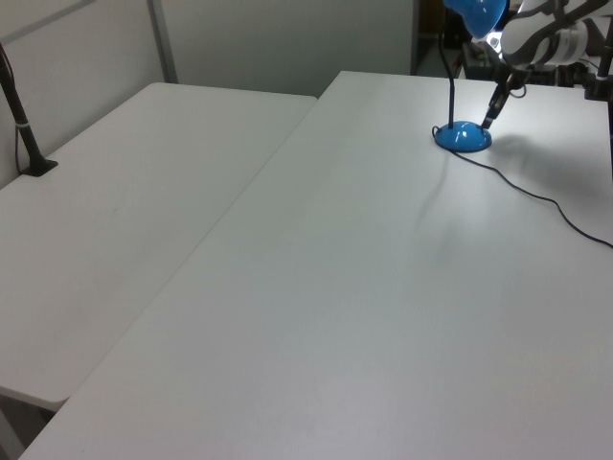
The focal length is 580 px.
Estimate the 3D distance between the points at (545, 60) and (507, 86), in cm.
16.3
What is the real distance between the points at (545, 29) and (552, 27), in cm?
1.4
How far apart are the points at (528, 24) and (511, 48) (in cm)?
5.3
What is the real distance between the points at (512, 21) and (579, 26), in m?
0.137
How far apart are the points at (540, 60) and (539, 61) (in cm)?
0.4
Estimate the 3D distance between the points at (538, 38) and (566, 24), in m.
0.060
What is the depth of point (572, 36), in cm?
115.4
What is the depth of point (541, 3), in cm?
119.7
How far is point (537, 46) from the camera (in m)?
1.129
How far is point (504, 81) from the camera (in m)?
1.332
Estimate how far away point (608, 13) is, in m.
1.019
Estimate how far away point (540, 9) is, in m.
1.097
